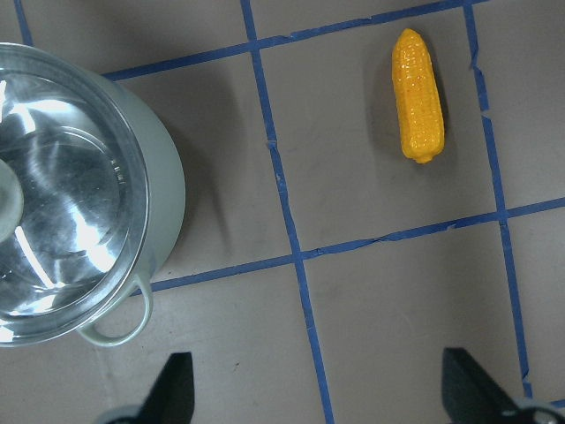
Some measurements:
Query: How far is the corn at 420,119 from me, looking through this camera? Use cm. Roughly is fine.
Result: 41 centimeters
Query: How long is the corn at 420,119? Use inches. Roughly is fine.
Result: 5 inches
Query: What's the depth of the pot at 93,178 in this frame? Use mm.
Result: 415 millimeters
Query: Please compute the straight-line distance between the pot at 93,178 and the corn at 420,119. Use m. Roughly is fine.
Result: 0.34 meters
